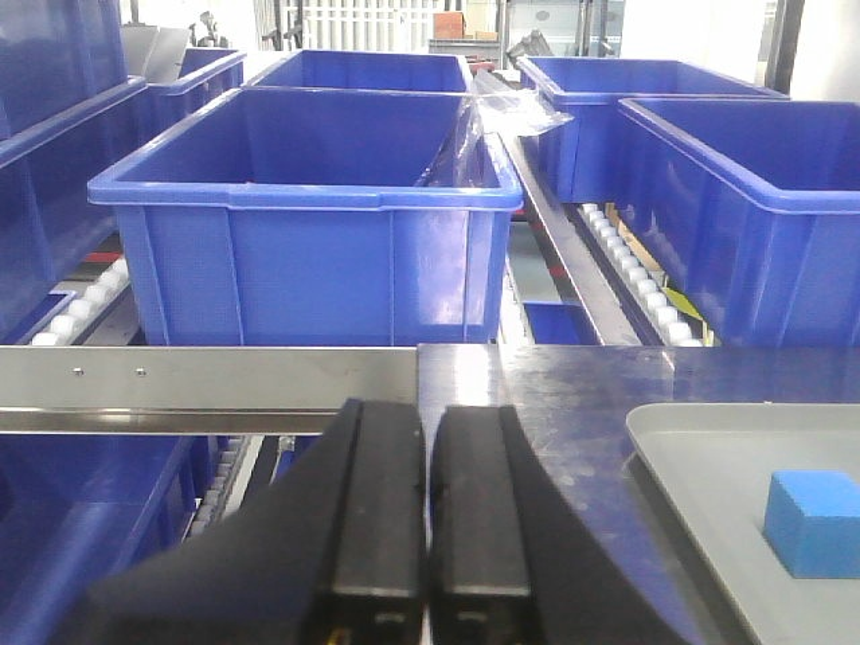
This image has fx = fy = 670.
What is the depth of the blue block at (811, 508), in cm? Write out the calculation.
True span ≈ 4.9 cm
Edges: (811, 470), (811, 578)
Apparent span = 578 - 470 = 108 px
Distance = focal length × true span / apparent span = 670 × 4.9 / 108 = 30.4 cm
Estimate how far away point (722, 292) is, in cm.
63.6
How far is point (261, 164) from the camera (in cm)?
97.5
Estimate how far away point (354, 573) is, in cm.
7.4
